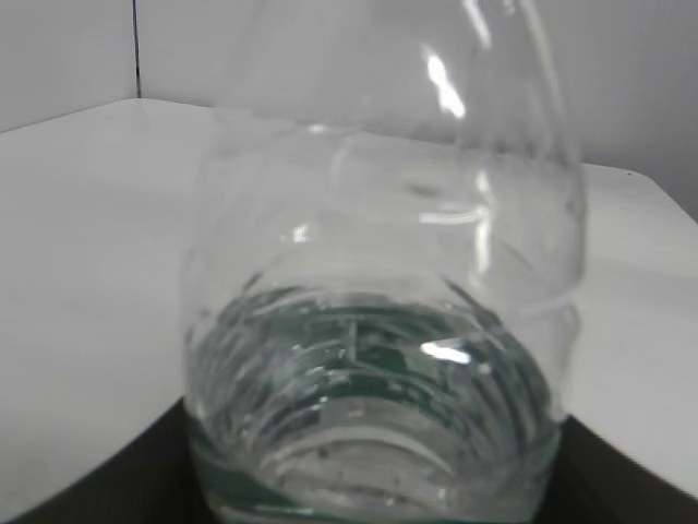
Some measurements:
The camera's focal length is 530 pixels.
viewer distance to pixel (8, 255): 0.281 m.
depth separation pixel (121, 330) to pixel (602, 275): 0.092 m.
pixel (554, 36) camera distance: 0.480 m.
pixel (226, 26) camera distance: 0.575 m.
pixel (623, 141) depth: 0.500 m.
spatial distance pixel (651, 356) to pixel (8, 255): 0.323 m.
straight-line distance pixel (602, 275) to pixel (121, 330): 0.268 m.
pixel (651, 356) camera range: 0.255 m.
